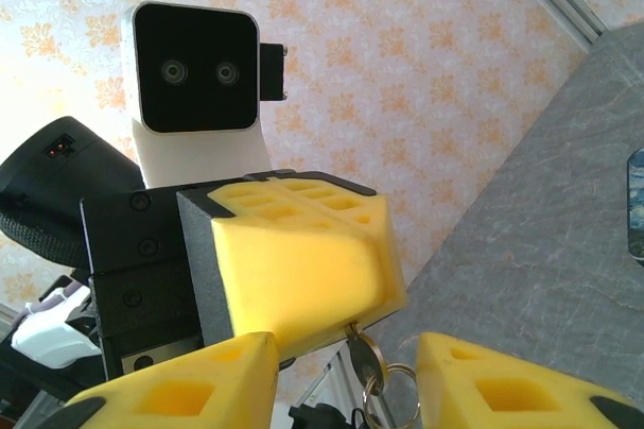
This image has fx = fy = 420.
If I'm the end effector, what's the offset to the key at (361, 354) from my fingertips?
0.4 cm to the right / 0.5 cm down / 0.4 cm forward
